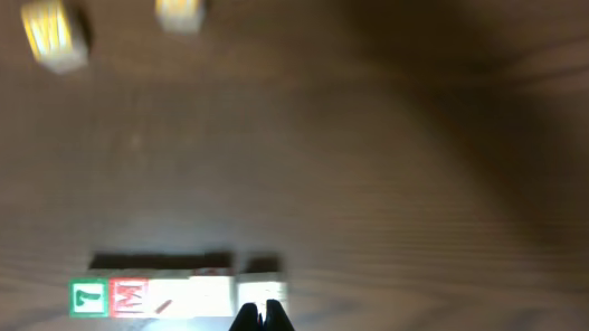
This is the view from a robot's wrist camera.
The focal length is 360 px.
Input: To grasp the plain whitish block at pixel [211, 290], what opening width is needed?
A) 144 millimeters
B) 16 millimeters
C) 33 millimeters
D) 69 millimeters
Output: C
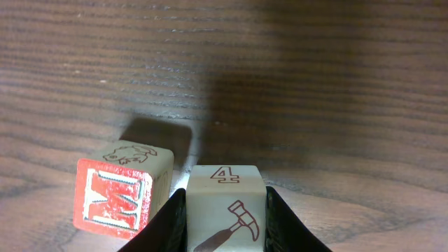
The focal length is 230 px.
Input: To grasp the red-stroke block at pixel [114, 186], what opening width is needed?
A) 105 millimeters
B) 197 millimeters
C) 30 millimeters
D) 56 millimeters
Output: C
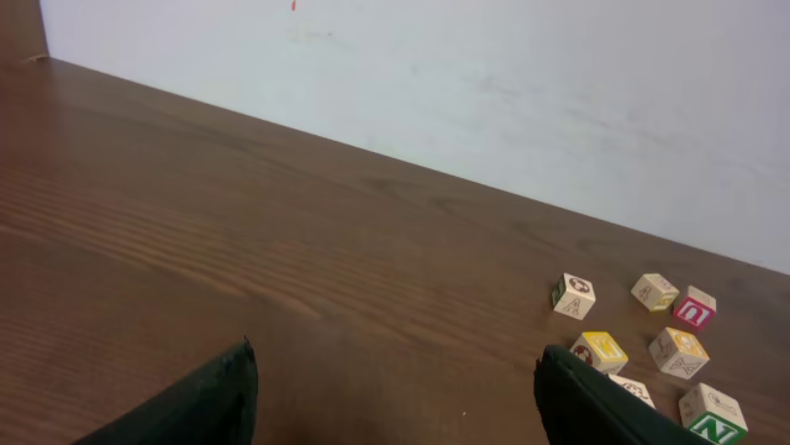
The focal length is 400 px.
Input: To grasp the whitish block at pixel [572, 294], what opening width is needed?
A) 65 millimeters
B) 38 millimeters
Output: B
